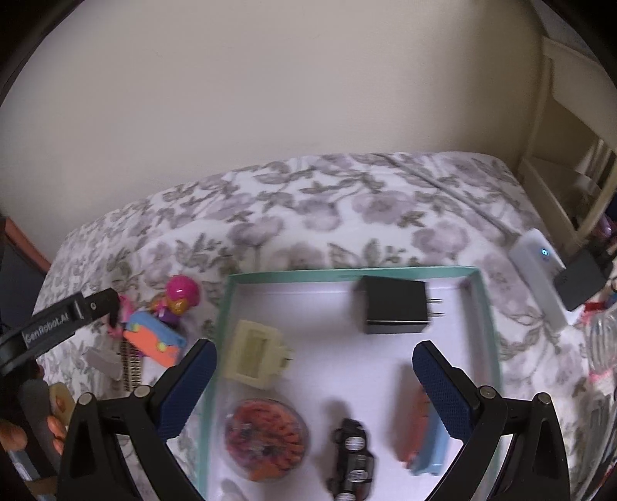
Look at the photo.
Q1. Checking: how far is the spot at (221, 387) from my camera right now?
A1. approx. 184mm

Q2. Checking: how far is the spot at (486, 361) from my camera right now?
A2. approx. 148mm

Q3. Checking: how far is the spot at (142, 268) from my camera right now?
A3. approx. 290mm

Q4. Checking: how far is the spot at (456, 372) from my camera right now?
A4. approx. 73mm

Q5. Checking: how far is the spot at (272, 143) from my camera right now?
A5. approx. 352mm

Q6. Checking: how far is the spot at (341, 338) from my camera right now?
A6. approx. 195mm

